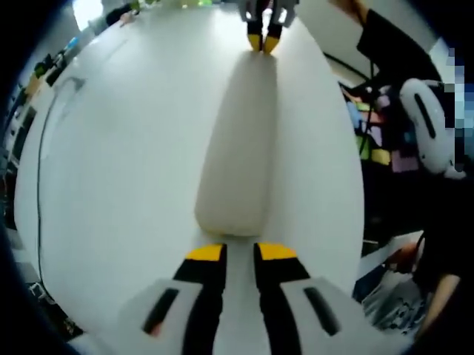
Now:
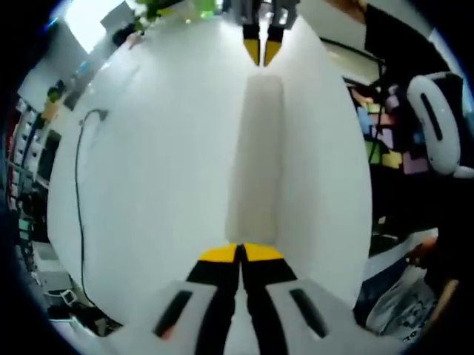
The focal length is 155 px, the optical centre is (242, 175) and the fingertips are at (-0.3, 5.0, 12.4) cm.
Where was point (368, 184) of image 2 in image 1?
[359, 179]
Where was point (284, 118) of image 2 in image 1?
[277, 111]
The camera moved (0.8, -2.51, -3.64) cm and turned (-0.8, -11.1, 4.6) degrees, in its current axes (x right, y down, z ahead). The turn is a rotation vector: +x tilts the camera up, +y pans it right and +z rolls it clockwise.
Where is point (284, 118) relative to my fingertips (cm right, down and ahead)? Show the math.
Match in image 1: (277, 111)
Lens distortion: too large to triangulate
Estimated depth ~ 21.2 cm
Right of the camera ~ 6.3 cm
Down from the camera ~ -8.4 cm
From the fingertips = (right, down, depth) - fingertips = (6.3, -8.4, 21.2) - (-0.3, 5.0, 12.4) = (6.6, -13.4, 8.8) cm
Is that point where the fingertips would close? no
